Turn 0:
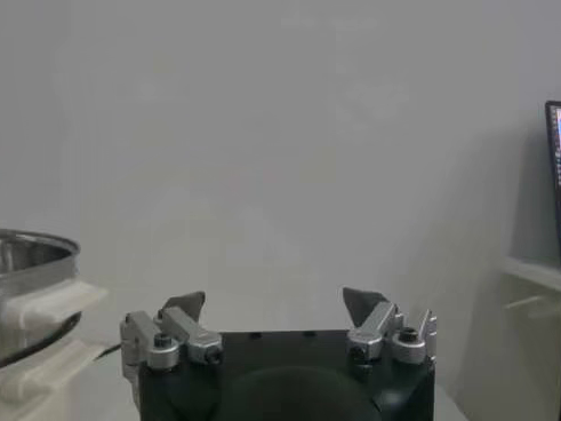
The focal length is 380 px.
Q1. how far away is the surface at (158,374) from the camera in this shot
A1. It's 13.8 centimeters away.

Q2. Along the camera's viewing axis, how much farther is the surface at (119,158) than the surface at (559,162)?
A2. The surface at (119,158) is farther by 9.9 centimeters.

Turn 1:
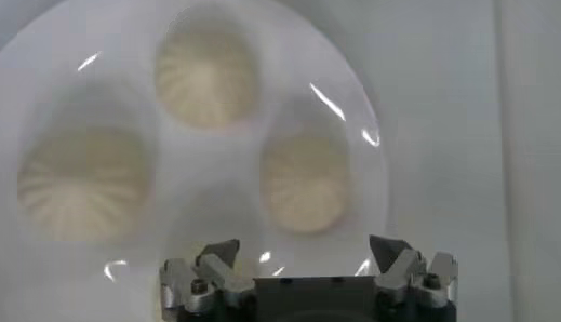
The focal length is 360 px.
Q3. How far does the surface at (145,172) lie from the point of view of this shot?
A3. Depth: 28.3 centimeters.

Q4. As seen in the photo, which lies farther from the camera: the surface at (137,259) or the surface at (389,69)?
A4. The surface at (389,69) is the more distant one.

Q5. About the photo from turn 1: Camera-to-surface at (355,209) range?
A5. It's roughly 32.3 centimeters from the lens.

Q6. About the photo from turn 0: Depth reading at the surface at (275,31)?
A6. It's roughly 59.9 centimeters from the lens.

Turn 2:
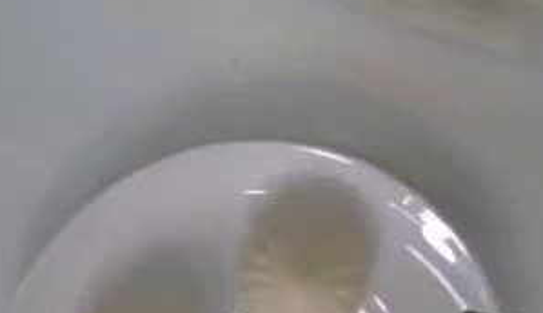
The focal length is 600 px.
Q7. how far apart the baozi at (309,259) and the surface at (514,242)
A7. Roughly 14.0 centimeters.

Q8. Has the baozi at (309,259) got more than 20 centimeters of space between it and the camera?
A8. Yes.

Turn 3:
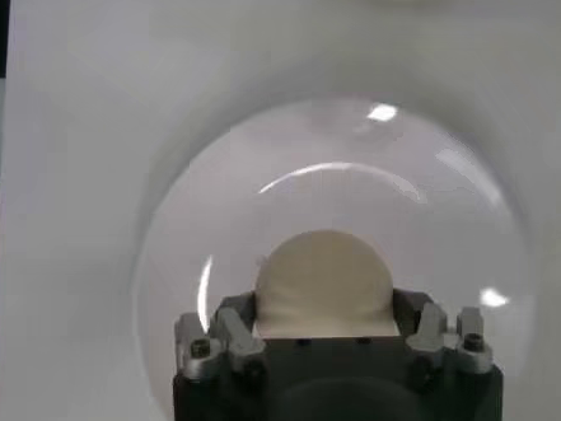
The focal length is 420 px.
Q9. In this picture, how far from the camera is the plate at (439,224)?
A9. The plate at (439,224) sits about 34.6 centimeters away.

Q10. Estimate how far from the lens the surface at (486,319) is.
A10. Somewhere near 34.3 centimeters.

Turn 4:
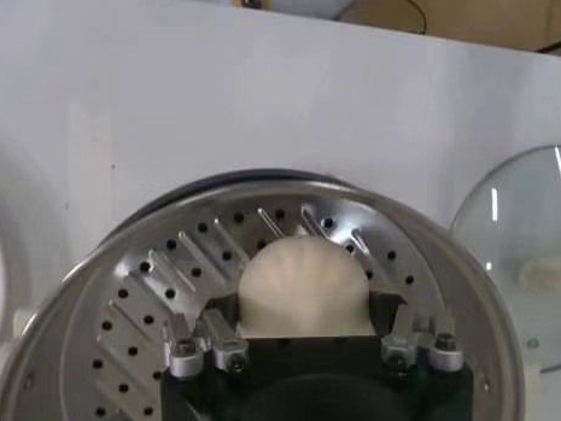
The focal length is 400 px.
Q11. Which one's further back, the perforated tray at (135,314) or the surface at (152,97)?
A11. The surface at (152,97).

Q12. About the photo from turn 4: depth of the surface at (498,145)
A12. I'd say 45.6 centimeters.

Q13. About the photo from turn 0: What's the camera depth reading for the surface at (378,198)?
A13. That's 61.7 centimeters.

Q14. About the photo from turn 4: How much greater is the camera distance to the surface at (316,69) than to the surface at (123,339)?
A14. By about 14.0 centimeters.

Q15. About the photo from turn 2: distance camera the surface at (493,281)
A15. It's 38.4 centimeters away.

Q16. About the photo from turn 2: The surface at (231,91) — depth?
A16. I'd say 39.3 centimeters.

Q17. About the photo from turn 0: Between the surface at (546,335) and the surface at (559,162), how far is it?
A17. It comes to 28.4 centimeters.

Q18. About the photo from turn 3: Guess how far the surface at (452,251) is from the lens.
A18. Somewhere near 34.6 centimeters.

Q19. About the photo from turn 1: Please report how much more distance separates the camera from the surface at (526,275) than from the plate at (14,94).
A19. by 12.4 centimeters

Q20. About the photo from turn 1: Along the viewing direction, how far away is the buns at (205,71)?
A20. 29.6 centimeters from the camera.

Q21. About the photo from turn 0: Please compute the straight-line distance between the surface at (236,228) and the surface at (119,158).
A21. ~23.6 centimeters

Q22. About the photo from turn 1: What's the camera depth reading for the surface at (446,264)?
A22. 16.9 centimeters from the camera.

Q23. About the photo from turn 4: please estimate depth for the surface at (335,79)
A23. The surface at (335,79) sits about 41.5 centimeters away.

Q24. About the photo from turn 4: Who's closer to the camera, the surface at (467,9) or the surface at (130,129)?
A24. That's the surface at (130,129).

